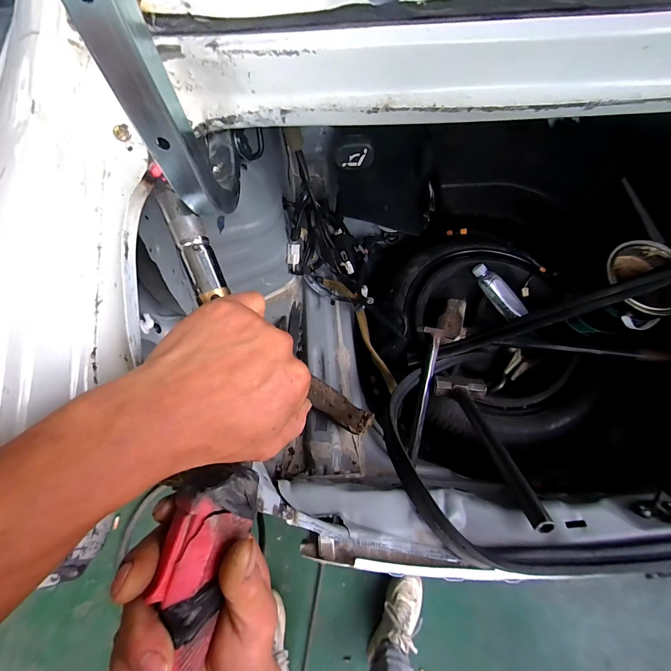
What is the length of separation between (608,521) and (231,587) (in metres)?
0.505

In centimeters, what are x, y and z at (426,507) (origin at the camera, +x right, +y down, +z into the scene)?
(11.9, 22.6, 40.6)

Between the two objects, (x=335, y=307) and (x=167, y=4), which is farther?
(x=335, y=307)

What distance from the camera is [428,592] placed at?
93.2 cm

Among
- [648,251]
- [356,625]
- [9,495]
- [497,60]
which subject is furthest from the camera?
[356,625]

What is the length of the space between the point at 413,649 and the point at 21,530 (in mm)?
1077

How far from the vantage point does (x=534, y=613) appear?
36.84 inches

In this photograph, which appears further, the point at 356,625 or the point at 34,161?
the point at 356,625

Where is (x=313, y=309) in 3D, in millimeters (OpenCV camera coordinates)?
(-53, -63, 762)

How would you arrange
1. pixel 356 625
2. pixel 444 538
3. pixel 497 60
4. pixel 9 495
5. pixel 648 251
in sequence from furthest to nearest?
pixel 356 625 → pixel 648 251 → pixel 444 538 → pixel 497 60 → pixel 9 495

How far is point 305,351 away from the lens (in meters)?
0.728

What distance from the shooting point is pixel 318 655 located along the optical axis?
35.58 inches

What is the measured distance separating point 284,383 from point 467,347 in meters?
0.570

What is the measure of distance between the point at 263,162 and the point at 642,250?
2.910ft

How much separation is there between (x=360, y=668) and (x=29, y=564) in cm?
115.4

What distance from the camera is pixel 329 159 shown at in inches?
38.64

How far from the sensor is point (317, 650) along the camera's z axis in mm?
909

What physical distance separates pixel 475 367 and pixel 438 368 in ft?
0.615

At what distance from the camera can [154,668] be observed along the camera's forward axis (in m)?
0.157

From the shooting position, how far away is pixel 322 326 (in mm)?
748

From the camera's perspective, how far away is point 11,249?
19.7cm

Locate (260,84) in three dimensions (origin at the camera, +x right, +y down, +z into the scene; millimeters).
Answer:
(-51, -170, 209)

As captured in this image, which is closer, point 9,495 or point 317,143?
point 9,495
